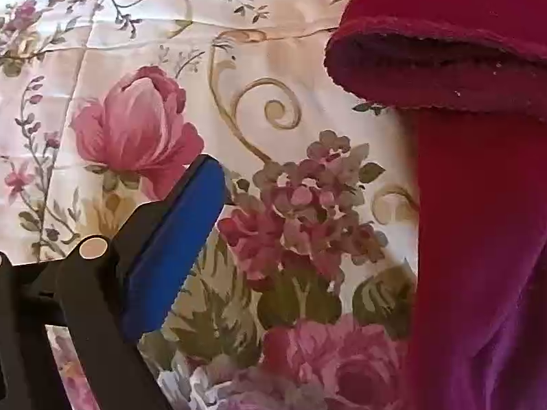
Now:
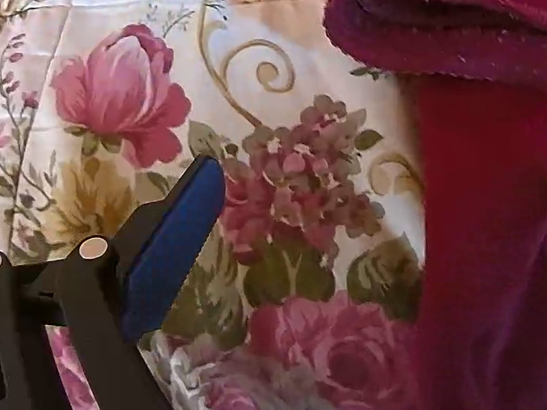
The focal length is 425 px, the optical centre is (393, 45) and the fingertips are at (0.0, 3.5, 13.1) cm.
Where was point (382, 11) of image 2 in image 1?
[382, 48]
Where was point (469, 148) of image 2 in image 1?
[465, 178]
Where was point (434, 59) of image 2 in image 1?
[431, 94]
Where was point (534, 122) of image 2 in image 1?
[529, 148]
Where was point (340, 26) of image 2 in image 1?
[340, 65]
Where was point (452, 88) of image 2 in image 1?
[450, 120]
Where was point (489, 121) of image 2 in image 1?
[484, 151]
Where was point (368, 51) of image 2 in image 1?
[368, 88]
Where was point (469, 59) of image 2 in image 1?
[464, 93]
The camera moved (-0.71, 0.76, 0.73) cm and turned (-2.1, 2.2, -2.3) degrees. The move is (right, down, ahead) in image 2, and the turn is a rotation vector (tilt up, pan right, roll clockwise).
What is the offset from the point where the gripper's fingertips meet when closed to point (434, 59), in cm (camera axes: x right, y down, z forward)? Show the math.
Match in image 1: (431, 94)
Lens distortion: small
Corrected for the turn = (431, 94) rotated by (2.1, -2.2, 2.3) degrees = (413, 79)
Parallax in x = 413 − 434 = -21 px
Pixels from centre = 413 − 393 = 20 px
Depth = (focal length × move right − pixels from centre × move ahead) ÷ parallax = (425 × (-0.71) − 20 × 0.73) ÷ (-21) = (-301.75 − 14.6) ÷ (-21) = -316.35 ÷ (-21) = 15.1 cm
Right of the camera = (x − centre x) × depth ÷ focal length = (434 − 393) × 15.1 ÷ 425 = 1.5 cm
Down from the camera = (y − centre y) × depth ÷ focal length = (59 − 45) × 15.1 ÷ 425 = 0.5 cm
From the fingertips = (right, down, depth) − fingertips = (1.5, 0.5, 15.1) − (0.0, 3.5, 13.1) = (1.5, -3.0, 2.0) cm
Between the fingers? no
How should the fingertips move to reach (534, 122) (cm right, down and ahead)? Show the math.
Match in image 1: (529, 148)
Lens distortion: small
Corrected for the turn = (529, 148) rotated by (2.1, -2.2, 2.3) degrees = (506, 136)
Parallax in x = 506 − 534 = -28 px
Pixels from centre = 506 − 393 = 113 px
Depth = (focal length × move right − pixels from centre × move ahead) ÷ parallax = (425 × (-0.71) − 113 × 0.73) ÷ (-28) = (-301.75 − 82.49) ÷ (-28) = -384.24 ÷ (-28) = 13.7 cm
Right of the camera ≈ 4.8 cm
Down from the camera ≈ 2.6 cm
From the fingertips = (right, down, depth) − fingertips = (4.8, 2.6, 13.7) − (0.0, 3.5, 13.1) = (4.8, -0.9, 0.6) cm
Between the fingers? maybe
